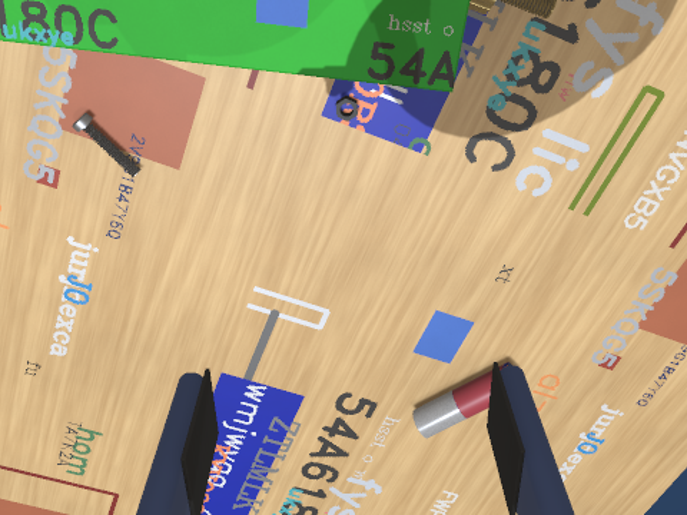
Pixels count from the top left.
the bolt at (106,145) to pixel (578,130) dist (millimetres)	223
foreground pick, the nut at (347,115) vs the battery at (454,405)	nut
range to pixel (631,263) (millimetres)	369
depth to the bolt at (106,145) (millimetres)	330
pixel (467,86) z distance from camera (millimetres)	320
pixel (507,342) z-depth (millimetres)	397
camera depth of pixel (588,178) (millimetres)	343
